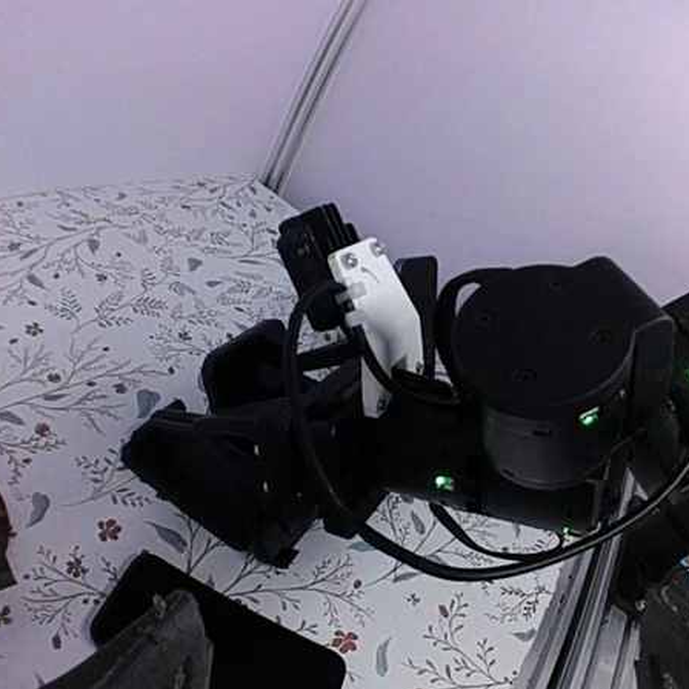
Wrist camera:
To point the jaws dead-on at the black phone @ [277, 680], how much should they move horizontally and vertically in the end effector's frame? 8.4 centimetres left, then 19.2 centimetres down
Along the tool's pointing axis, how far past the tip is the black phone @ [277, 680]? 9.2 centimetres
